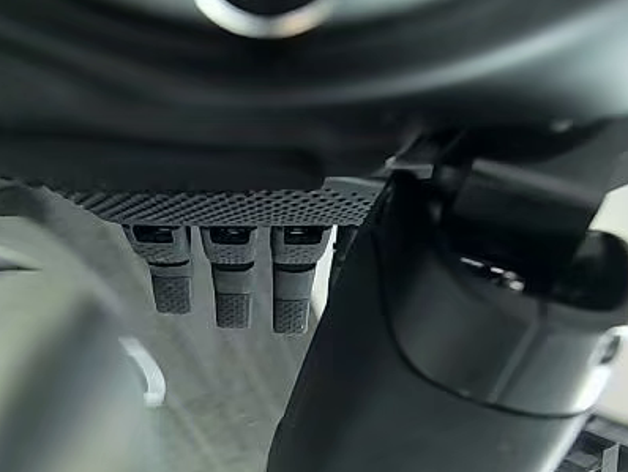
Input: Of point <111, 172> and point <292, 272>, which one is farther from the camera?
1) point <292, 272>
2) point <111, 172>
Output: 1
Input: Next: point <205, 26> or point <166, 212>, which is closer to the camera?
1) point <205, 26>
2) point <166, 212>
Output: 1
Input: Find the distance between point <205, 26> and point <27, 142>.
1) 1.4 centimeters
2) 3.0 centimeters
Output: 2
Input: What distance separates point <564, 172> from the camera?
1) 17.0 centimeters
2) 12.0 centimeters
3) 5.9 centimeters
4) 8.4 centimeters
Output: 3
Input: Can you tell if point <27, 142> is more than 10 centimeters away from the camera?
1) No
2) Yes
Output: 1
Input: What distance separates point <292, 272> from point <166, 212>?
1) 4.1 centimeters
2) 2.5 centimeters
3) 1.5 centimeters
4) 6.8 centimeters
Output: 4
